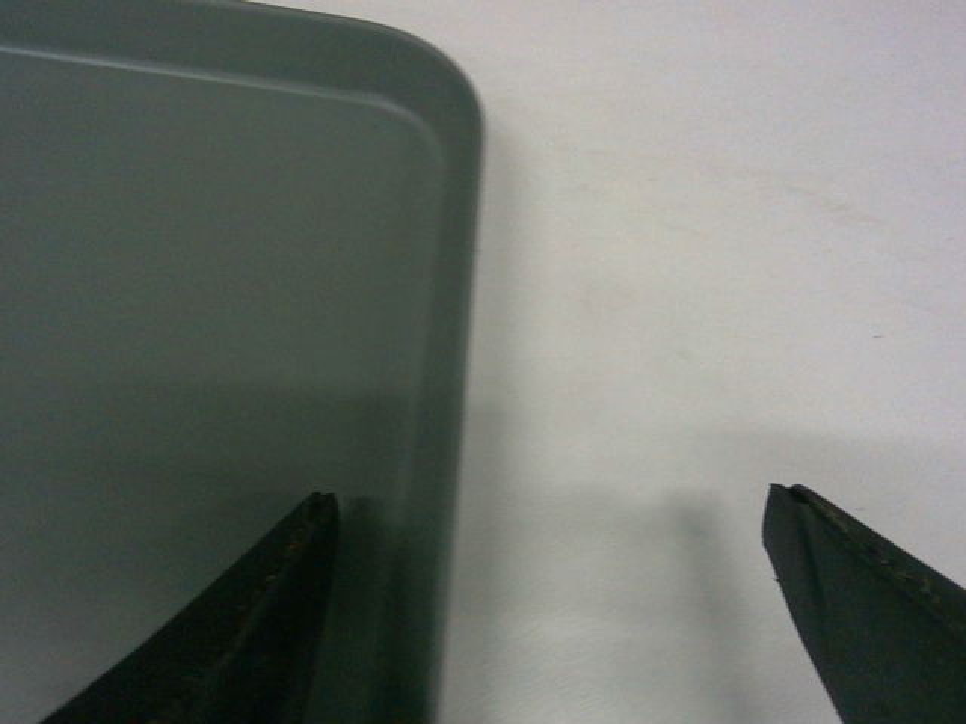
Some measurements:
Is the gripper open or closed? It's open.
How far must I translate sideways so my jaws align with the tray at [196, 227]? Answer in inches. left 2.9
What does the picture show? Two dark gripper fingers are over a pale surface and the edge of a dark grey-green, tray-like object with a raised rim and a rounded corner.
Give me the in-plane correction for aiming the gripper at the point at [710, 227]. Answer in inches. right 1.8 and up 1.0
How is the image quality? The image is rather dim, grainy and slightly soft, with faint shadows near the bottom.
